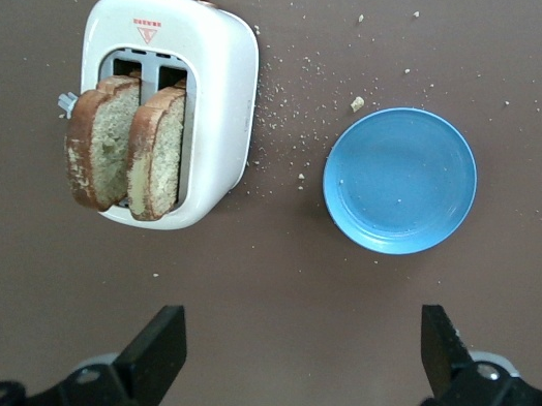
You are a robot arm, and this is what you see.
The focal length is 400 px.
**Would the gripper's fingertips be short of the toaster after a 330 millimetres push forward?
[A] Yes [B] No**
B

**Down or up: in the picture, where is the toaster compared with the toasted slice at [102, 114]?
[A] up [B] down**
A

**The toaster to the left of the fingertips?
[A] Yes [B] No**
A

**Which sideways direction, as seen in the image, moves the gripper toward the toasted slice?
[A] left [B] right**
A

